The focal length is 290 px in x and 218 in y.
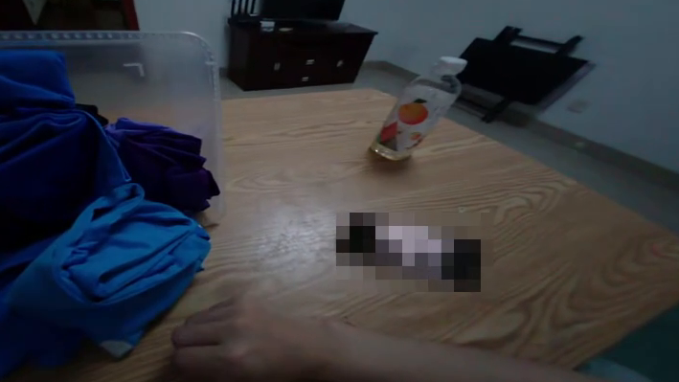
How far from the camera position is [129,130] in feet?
0.944

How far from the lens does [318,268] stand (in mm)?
389

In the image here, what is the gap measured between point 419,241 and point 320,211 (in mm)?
136

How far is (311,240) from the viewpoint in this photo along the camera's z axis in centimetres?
41.6

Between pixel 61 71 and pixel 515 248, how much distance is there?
629mm

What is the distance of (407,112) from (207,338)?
0.506 meters

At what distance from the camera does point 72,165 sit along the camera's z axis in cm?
22.5

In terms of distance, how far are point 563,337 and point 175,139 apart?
52.9cm

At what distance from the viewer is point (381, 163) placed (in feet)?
2.009

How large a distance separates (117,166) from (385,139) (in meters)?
0.482

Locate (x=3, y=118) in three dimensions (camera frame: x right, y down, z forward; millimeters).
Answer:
(-278, -79, 172)

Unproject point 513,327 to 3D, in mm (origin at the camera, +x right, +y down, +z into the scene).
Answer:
(178, 196, 415)

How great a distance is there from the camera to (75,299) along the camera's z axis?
171 mm

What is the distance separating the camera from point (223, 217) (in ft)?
1.303

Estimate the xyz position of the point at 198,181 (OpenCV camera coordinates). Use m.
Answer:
(-0.164, -0.014, 0.319)

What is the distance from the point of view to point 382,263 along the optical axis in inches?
16.71

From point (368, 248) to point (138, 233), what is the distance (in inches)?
11.16

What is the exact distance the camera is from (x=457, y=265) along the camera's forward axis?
0.433 metres
